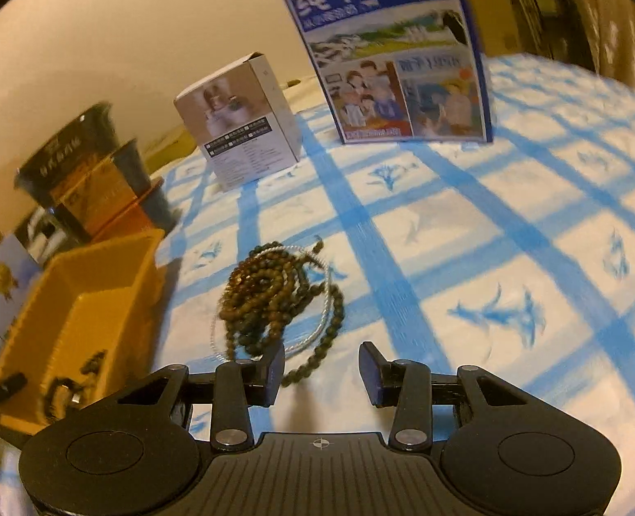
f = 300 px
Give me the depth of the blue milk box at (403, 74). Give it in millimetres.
~321 mm
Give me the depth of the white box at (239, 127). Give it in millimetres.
~420 mm
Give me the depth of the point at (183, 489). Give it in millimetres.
~38 mm
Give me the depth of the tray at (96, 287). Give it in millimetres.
~360 mm
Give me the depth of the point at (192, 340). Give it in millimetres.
~260 mm
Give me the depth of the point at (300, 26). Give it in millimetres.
~332 mm
